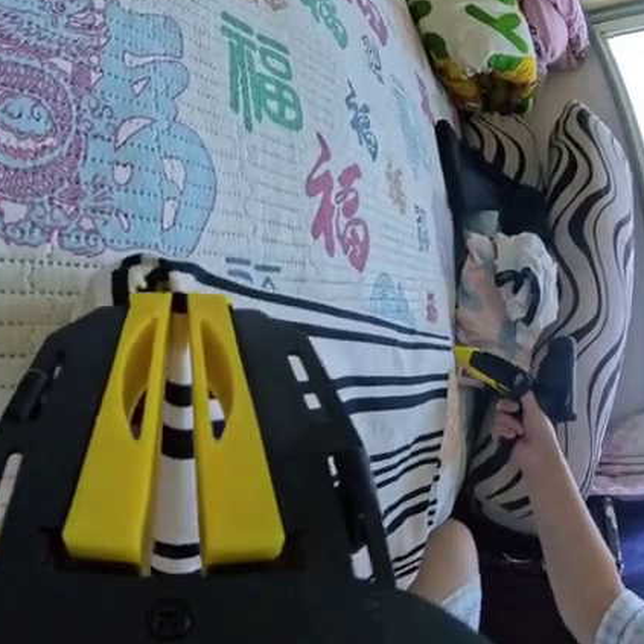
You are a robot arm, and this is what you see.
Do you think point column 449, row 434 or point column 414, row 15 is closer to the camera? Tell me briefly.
Should be point column 449, row 434.
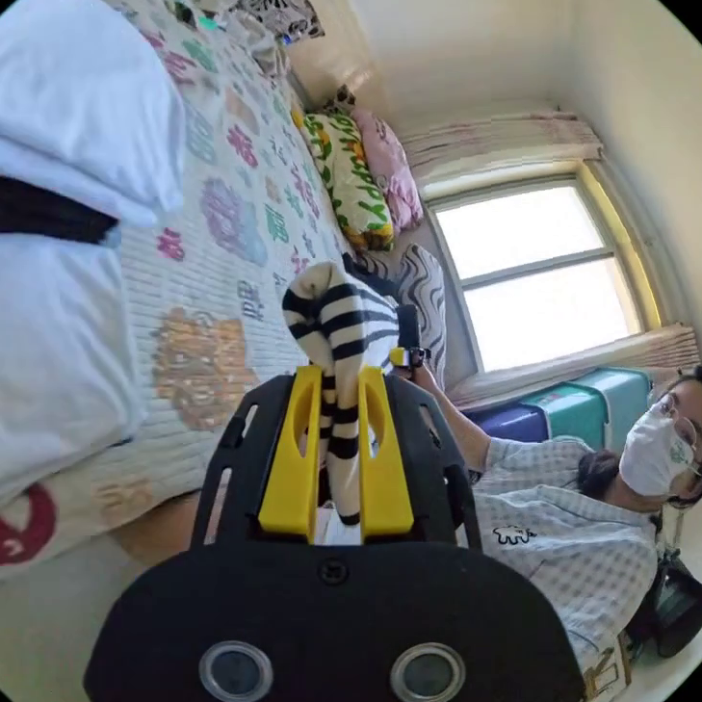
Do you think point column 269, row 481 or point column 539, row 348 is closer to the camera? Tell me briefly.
Should be point column 269, row 481.
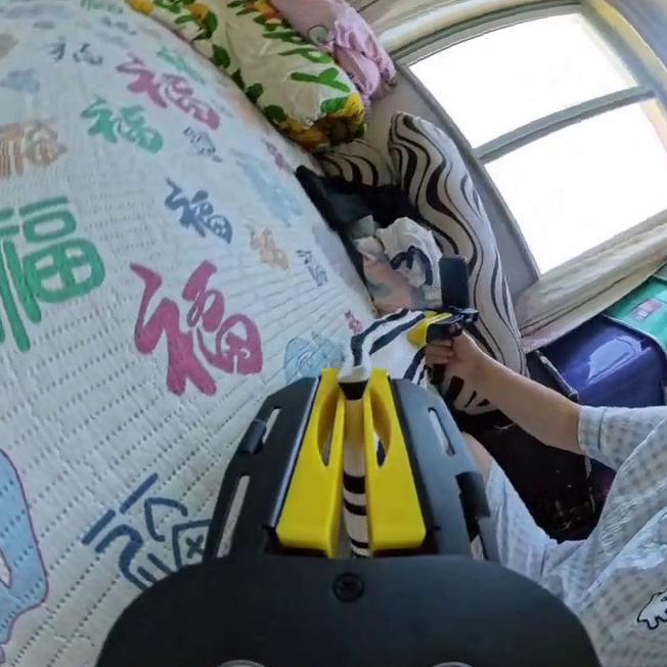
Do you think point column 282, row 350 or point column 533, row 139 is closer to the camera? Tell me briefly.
Should be point column 282, row 350.
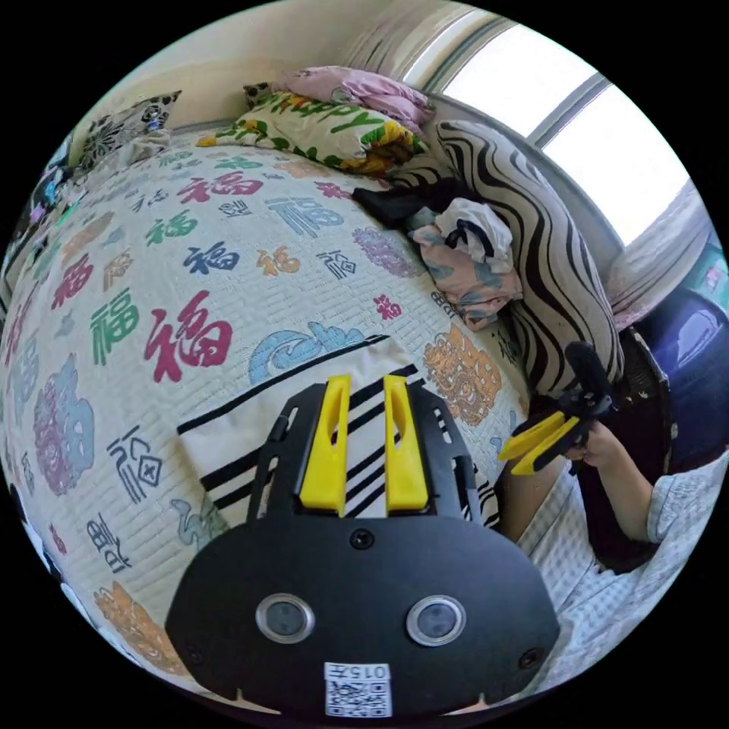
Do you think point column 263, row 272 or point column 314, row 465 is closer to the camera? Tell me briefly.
Should be point column 314, row 465.
